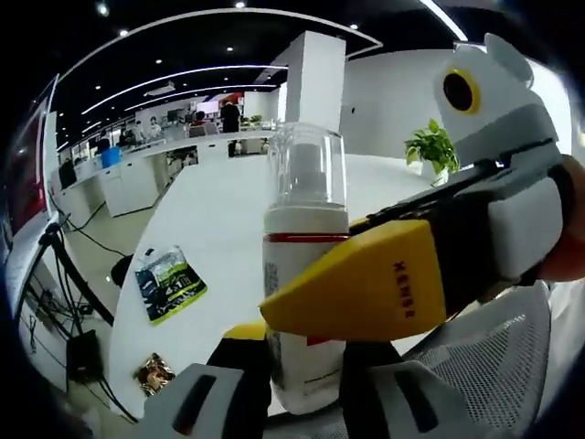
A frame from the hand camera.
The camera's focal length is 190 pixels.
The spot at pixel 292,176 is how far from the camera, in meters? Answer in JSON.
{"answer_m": 0.068}

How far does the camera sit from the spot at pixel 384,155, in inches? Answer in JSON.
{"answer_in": 113.5}

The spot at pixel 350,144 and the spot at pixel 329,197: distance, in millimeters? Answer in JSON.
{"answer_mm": 3919}

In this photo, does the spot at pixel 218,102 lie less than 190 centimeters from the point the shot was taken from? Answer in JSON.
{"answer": false}

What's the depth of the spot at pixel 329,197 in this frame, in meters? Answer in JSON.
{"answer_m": 0.066}

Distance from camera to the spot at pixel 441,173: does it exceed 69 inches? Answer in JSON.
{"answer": false}

